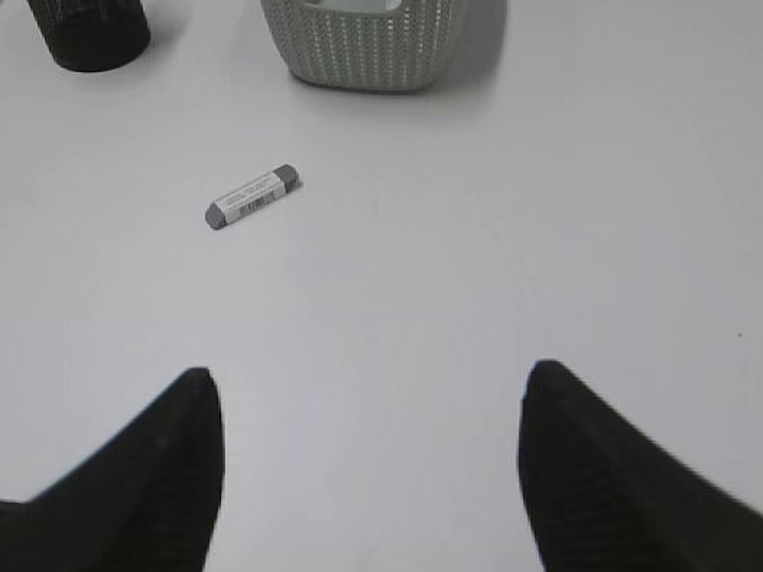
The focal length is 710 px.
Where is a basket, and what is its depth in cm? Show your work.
Pixel: (366, 32)
Edges: (268, 22), (464, 22)
Size in pixels = 464 − 268 = 196 px
True size ≈ 13.5 cm
Depth = focal length × true size / size in pixels = 710 × 13.5 / 196 = 48.9 cm
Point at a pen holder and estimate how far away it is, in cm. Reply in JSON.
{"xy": [80, 10], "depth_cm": 50.9}
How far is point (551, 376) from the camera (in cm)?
11.1
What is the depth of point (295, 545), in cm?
32.1
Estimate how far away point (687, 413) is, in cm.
35.6
